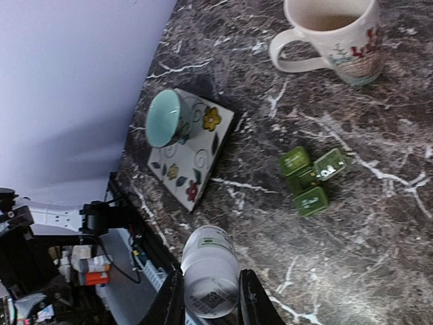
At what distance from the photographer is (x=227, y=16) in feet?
1.452

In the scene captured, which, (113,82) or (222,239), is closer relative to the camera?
(222,239)

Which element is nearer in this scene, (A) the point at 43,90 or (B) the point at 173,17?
(A) the point at 43,90

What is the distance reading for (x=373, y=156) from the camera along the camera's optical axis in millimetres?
236

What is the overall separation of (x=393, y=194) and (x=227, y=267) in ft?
0.794

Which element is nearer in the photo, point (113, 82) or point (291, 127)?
point (291, 127)

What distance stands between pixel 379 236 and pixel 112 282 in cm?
81.7

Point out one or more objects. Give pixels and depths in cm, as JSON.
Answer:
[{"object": "pill box", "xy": [311, 179], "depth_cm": 28.8}, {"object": "white pill bottle", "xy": [211, 271], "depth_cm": 8.9}, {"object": "flowered tile", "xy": [193, 145], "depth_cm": 46.0}, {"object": "teal cup", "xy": [164, 118], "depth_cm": 46.2}]

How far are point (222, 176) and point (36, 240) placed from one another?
0.306 meters

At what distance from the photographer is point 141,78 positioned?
70.2 centimetres

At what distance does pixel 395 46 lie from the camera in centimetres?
21.3

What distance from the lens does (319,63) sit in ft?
0.799

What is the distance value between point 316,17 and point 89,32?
62.5 cm

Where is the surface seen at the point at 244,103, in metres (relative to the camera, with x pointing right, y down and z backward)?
(0.059, -0.103, -0.391)

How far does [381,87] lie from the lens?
23.1cm

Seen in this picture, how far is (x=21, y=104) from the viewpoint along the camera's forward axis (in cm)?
49.5

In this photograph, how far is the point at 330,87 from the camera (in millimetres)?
283

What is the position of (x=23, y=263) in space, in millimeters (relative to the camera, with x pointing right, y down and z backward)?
(-200, 107, -176)
